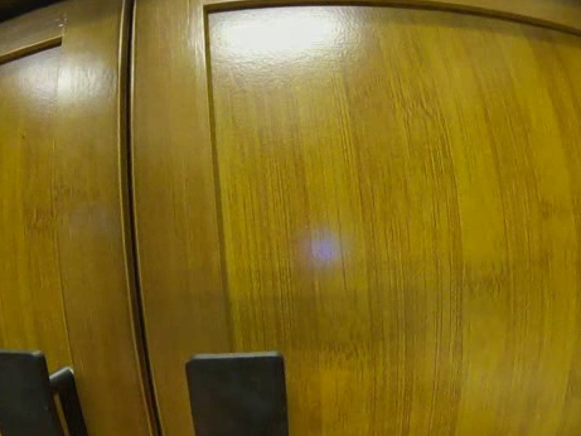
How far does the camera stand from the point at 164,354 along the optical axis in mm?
151

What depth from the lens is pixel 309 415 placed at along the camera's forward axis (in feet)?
0.515

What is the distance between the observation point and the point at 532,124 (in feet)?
0.550

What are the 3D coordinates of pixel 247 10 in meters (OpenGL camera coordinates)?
(-0.016, 0.111, -0.166)

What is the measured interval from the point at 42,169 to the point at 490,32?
23.4cm

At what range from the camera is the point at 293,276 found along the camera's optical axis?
0.526ft

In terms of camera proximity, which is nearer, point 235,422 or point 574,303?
point 235,422

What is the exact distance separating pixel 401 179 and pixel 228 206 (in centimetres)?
7.2

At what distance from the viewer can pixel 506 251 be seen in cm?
16.4

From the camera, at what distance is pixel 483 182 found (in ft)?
0.542

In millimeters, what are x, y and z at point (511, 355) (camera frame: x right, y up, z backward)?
(108, -69, -161)

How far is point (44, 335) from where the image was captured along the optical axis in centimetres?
15.7

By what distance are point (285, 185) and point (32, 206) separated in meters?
0.117

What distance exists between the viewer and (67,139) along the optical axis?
0.157m

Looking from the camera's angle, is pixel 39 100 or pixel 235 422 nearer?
pixel 235 422

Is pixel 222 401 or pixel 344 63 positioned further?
pixel 344 63

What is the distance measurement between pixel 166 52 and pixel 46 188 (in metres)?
0.090

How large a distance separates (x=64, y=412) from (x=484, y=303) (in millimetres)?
195

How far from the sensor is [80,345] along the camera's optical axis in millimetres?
150

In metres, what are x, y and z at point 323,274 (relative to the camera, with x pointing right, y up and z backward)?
(0.013, -0.025, -0.161)

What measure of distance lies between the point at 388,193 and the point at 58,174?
0.466 feet
